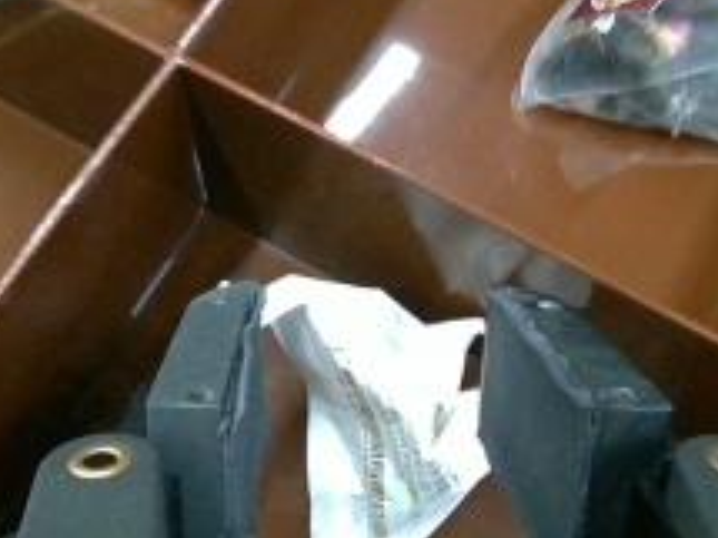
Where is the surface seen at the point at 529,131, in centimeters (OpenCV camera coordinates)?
(3.6, -2.9, 16.1)

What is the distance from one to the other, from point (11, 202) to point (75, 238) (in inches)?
2.12

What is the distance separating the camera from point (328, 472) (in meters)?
0.122

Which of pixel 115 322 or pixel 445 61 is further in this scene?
pixel 445 61

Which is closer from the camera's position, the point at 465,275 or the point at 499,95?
the point at 465,275

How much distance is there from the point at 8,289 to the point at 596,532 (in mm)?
75

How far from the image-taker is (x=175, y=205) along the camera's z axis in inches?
5.09

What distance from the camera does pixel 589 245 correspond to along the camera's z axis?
0.504 feet

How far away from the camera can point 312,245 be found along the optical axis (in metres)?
0.136

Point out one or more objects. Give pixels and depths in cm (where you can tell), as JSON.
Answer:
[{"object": "crumpled white paper packet", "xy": [379, 432], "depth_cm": 11.7}, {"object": "clear pyramid tea bag", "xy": [672, 38]}]

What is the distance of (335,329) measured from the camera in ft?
0.369

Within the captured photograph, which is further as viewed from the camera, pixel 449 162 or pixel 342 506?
pixel 449 162

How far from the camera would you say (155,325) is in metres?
0.137

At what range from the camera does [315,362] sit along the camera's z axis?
11.1 cm

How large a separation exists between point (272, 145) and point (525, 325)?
1.94 inches

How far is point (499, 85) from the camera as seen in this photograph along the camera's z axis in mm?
164

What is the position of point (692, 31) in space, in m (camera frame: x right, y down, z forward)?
(0.063, -0.045, 0.145)

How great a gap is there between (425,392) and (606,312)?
29 millimetres
